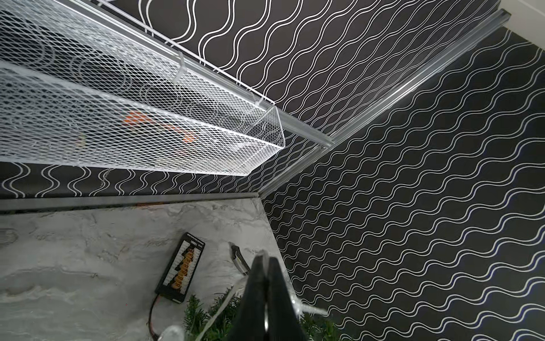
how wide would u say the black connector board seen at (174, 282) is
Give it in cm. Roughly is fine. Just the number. 7
